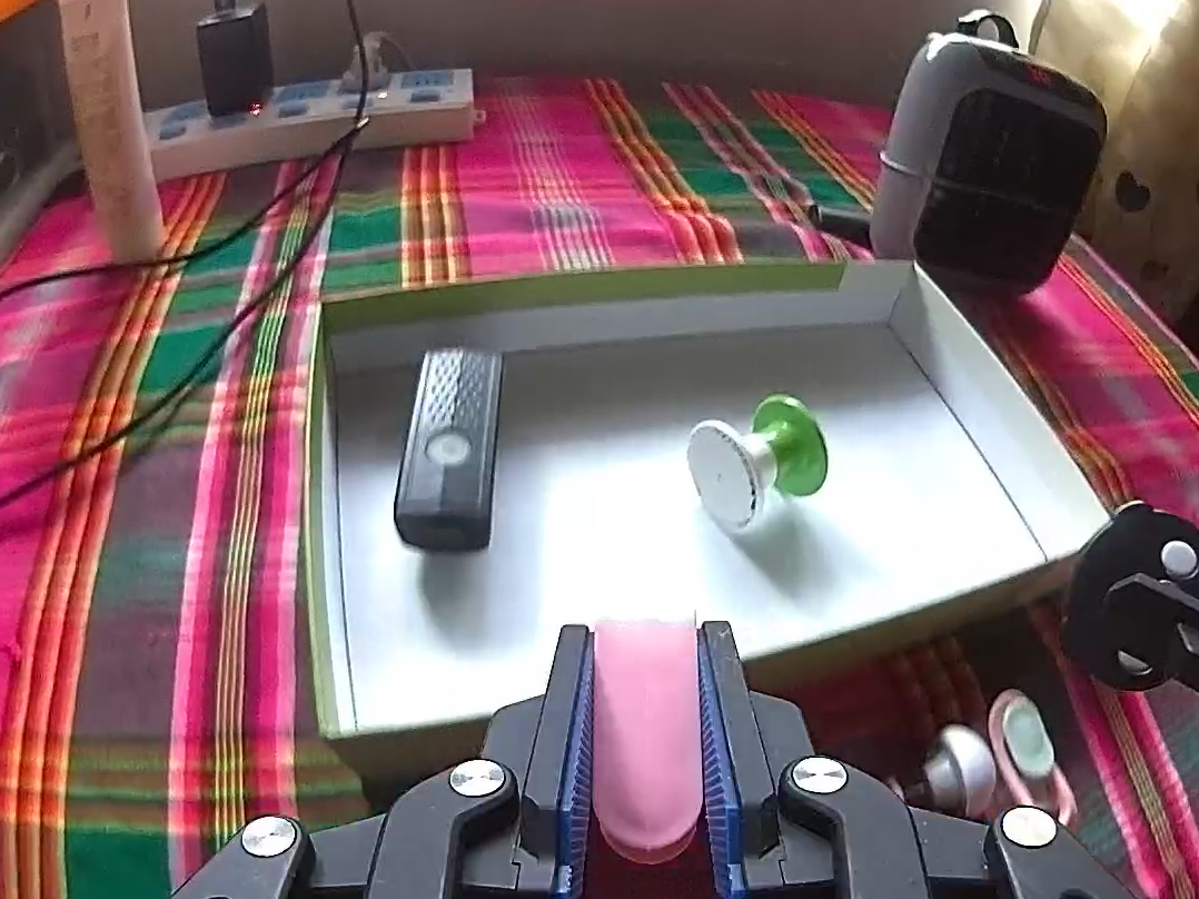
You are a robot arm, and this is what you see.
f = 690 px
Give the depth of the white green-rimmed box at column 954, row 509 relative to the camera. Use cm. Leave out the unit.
23.2
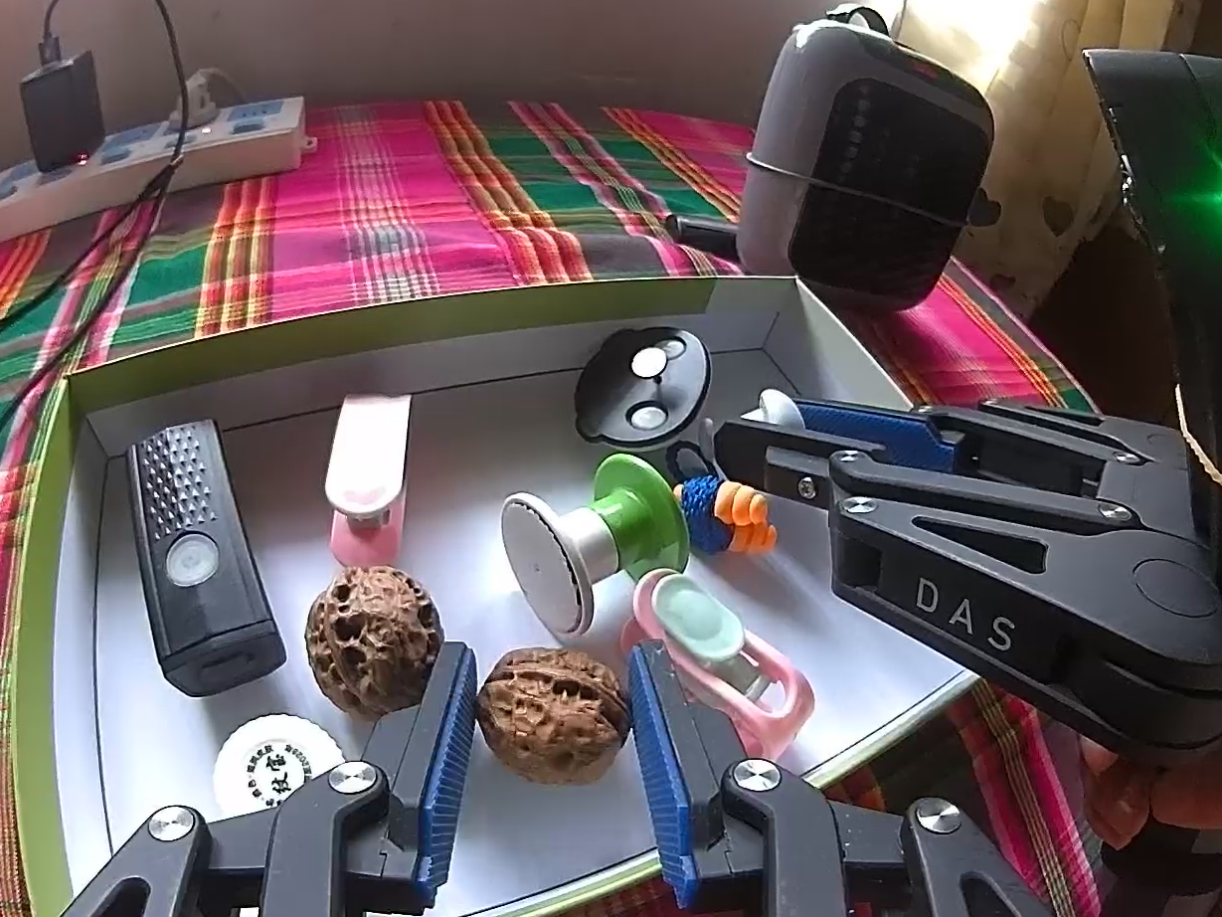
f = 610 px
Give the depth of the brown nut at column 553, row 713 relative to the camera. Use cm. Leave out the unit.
10.6
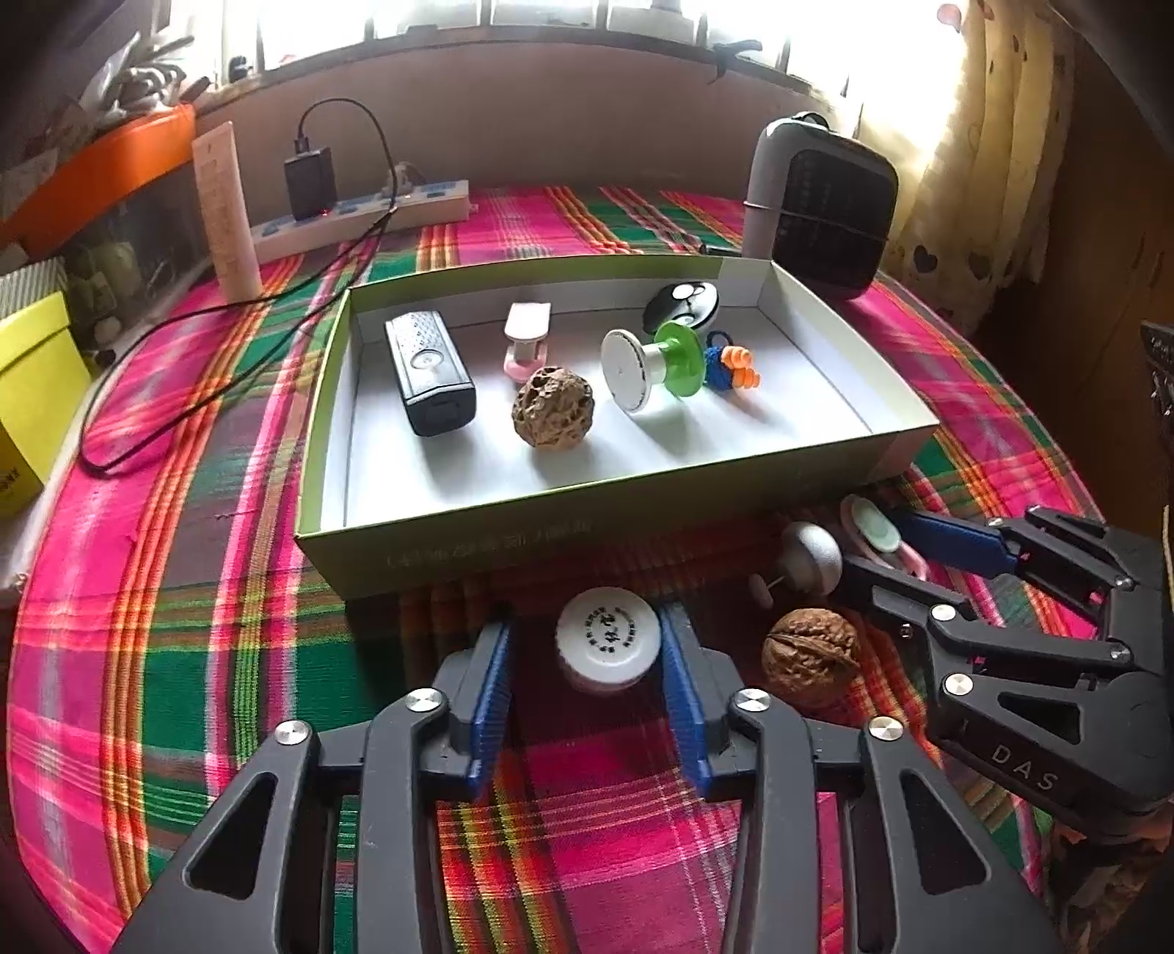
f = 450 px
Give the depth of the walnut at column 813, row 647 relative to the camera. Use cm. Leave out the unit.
10.5
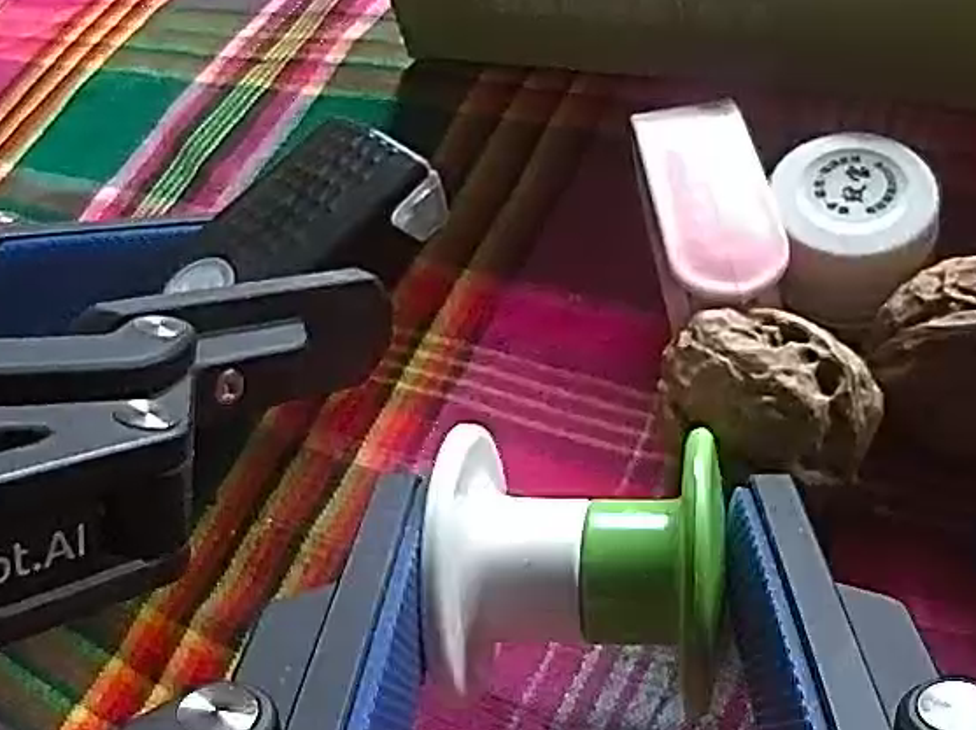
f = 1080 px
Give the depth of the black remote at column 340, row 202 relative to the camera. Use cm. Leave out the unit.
17.4
